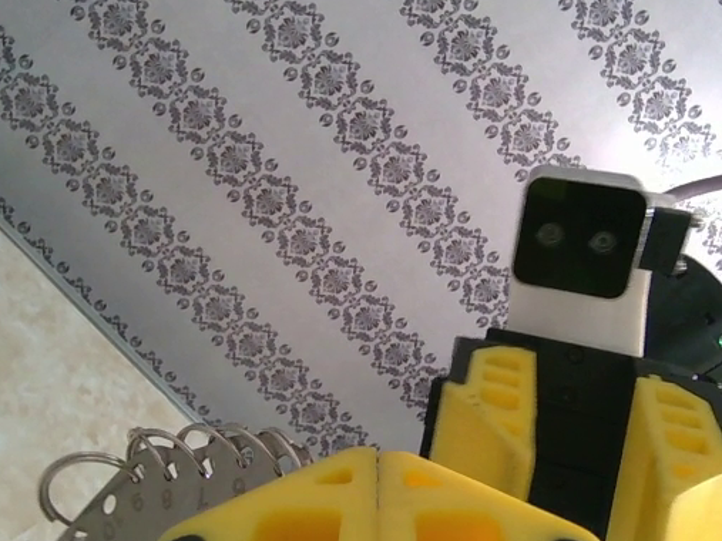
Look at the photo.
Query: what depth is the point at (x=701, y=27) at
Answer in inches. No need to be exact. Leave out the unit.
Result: 23
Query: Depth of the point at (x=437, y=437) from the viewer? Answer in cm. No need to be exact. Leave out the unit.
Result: 16
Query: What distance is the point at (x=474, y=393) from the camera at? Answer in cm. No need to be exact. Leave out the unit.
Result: 16
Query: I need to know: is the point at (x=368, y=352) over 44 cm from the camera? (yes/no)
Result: yes
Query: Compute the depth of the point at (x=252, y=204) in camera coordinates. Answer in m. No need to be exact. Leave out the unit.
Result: 0.63
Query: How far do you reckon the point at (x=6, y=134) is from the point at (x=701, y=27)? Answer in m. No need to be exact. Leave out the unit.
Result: 0.75
